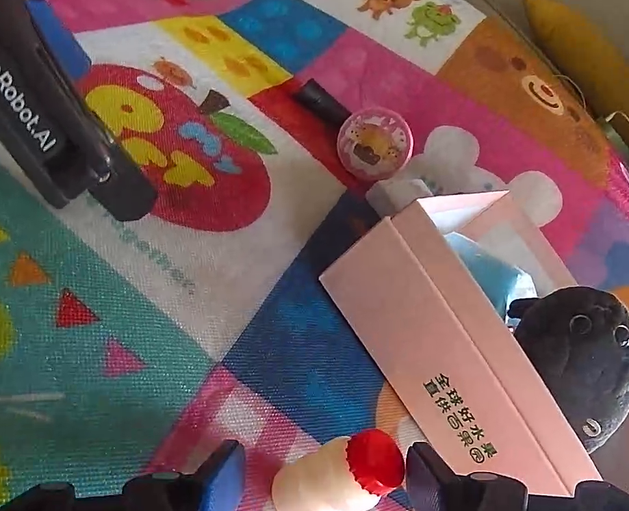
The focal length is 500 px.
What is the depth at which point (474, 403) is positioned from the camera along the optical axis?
218 mm

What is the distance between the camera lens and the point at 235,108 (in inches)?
12.70

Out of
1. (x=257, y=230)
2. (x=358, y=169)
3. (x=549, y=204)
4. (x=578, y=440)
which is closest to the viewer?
(x=578, y=440)

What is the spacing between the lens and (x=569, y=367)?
0.196 m

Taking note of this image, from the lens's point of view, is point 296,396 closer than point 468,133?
Yes

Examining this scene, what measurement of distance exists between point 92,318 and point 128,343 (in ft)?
0.052

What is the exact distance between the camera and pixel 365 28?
1.516 feet

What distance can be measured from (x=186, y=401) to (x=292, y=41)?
1.232ft

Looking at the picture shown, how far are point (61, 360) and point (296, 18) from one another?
413 mm

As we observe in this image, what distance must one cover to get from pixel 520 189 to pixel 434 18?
0.197 m

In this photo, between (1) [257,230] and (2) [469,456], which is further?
(1) [257,230]

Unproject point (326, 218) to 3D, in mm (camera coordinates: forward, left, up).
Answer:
(307, -7, 22)

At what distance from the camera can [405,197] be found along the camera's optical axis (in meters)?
0.361

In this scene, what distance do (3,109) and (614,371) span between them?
0.237 meters

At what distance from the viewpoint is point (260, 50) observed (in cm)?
42.0

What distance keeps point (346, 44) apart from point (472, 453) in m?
0.380

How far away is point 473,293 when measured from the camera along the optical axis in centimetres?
21.4

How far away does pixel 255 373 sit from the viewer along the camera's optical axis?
0.643ft

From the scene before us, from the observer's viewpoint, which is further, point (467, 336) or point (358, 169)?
point (358, 169)

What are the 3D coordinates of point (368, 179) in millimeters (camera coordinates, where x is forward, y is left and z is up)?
(365, -39, 55)

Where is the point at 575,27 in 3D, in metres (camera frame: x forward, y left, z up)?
(0.876, -0.524, 0.489)

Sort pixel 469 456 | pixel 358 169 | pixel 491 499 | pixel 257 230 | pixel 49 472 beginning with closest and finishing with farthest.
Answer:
pixel 491 499 < pixel 49 472 < pixel 469 456 < pixel 257 230 < pixel 358 169

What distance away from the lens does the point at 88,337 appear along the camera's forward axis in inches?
6.22
